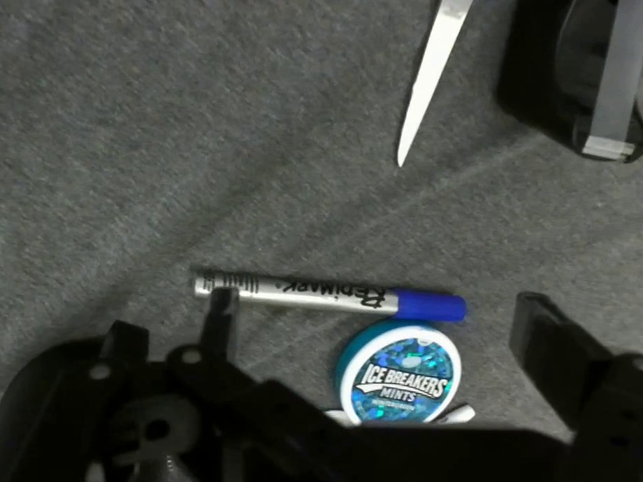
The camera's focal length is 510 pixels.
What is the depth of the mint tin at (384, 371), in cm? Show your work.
Actual size ≈ 7.9 cm
Endpoints: (333, 372), (460, 370)
Apparent size = sqrt((460 - 333)^2 + (372 - 370)^2) = 127 px
Depth = focal length * actual size / apparent size = 510 * 7.9 / 127 = 31.7 cm
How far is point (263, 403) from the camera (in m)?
0.09
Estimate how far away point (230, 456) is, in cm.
9.7
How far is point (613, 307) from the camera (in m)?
0.35
